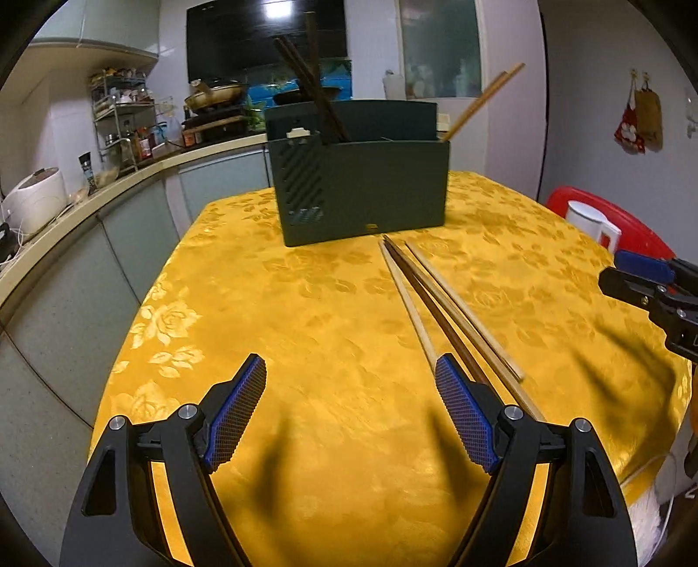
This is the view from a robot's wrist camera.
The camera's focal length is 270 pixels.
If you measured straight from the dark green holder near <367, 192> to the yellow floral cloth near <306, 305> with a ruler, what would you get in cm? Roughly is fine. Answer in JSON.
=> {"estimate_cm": 15}
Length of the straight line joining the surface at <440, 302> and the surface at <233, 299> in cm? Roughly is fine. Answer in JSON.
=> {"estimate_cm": 19}
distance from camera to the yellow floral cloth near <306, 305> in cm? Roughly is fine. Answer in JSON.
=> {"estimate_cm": 22}
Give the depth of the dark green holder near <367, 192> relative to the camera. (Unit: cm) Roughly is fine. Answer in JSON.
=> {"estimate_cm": 29}
